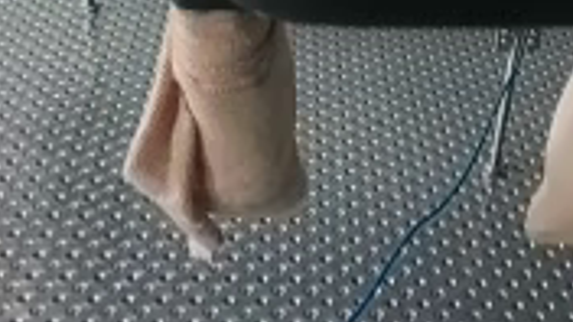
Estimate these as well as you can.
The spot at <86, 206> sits 68.4 cm from the camera.
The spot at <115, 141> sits 74.9 cm from the camera.
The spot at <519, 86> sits 83.9 cm from the camera.
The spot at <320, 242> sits 66.0 cm from the camera.
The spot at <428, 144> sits 76.0 cm from the camera.
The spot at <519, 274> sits 63.7 cm from the camera.
